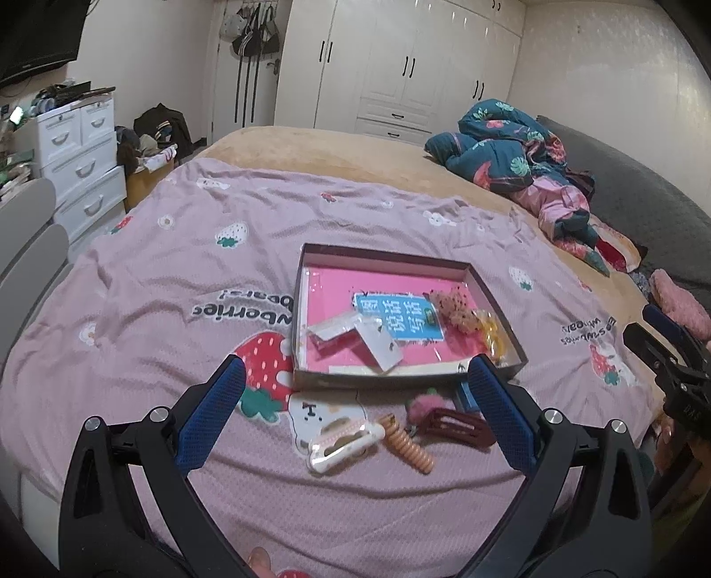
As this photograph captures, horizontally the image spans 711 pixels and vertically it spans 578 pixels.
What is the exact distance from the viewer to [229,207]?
506 mm

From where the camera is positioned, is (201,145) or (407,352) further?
(201,145)

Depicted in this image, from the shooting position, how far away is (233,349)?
28.5 centimetres

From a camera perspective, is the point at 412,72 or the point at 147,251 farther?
the point at 412,72

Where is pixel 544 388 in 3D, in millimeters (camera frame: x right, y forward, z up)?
(276, 308, -154)

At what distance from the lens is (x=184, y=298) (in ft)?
1.04

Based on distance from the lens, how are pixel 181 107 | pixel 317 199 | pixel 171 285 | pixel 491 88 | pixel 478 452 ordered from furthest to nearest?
pixel 491 88
pixel 181 107
pixel 317 199
pixel 171 285
pixel 478 452

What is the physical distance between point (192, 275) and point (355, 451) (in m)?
0.32

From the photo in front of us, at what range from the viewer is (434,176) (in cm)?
108.3

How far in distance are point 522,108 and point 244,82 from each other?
9.963 ft

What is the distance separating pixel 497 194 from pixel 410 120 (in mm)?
1711

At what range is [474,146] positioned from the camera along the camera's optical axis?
45.62 inches

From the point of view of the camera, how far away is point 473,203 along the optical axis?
0.90 meters

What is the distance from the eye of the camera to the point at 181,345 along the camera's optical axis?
0.27 metres

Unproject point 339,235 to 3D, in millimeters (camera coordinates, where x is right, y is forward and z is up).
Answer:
(-29, 505, 89)

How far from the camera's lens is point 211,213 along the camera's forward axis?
0.48 meters

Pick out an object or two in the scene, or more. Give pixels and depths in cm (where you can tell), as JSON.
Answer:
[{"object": "orange spiral tie", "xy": [407, 449]}, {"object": "dark red snap clip", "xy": [458, 427], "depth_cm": 24.1}, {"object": "blue label", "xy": [400, 318], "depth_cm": 37.6}, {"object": "white hair clip", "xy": [340, 447], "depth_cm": 20.6}, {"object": "shallow box", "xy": [391, 260], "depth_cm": 45.1}, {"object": "pink bedspread", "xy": [187, 276], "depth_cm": 34.3}]

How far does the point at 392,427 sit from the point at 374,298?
203 mm
